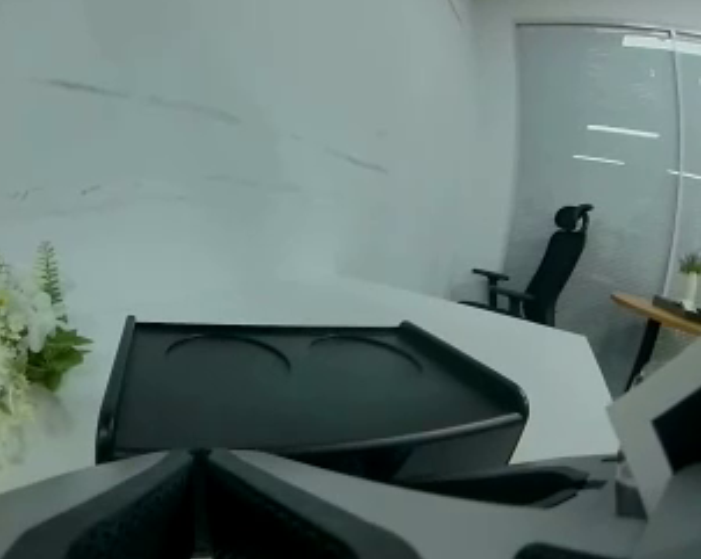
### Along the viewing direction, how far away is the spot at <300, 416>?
16.4 centimetres.

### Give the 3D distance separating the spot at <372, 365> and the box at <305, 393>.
6.6 centimetres.

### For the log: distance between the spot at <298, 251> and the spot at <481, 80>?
240.9 centimetres.

